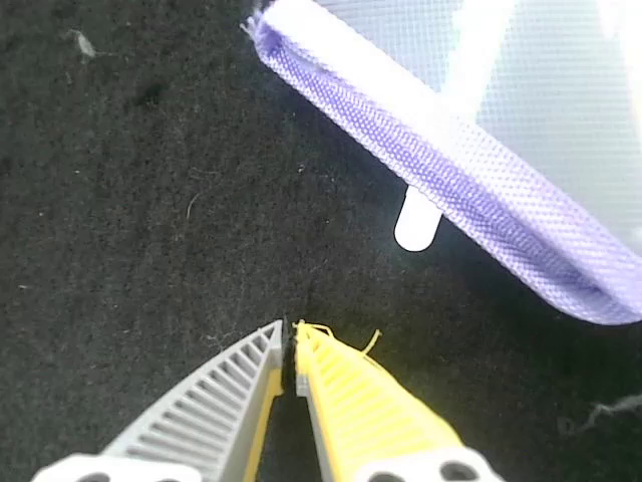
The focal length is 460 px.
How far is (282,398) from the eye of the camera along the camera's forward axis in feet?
0.467

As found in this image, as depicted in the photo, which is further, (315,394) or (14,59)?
(14,59)

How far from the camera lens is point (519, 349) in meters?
0.144

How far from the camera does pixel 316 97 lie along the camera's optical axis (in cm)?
12.7

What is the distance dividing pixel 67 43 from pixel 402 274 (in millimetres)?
137

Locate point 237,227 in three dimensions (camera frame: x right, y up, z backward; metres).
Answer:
(-0.024, 0.003, -0.148)

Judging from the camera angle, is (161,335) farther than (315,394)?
Yes

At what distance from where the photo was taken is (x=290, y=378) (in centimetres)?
14.2

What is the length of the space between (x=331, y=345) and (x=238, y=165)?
68 millimetres

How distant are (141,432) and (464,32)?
5.88 inches

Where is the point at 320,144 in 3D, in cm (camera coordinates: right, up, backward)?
(0.3, 3.1, -15.2)

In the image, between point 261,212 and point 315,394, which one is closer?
point 315,394

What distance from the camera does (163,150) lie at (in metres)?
0.151

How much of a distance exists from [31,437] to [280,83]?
0.451 ft

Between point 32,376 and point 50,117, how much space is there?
84 millimetres

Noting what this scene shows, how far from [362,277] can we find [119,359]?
8.1 cm

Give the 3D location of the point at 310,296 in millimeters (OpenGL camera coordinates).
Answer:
(0, -19, -146)

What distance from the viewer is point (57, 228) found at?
0.148 meters

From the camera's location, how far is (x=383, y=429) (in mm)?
90

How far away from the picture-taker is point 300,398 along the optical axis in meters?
0.142

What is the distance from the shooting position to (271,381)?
11.7 centimetres
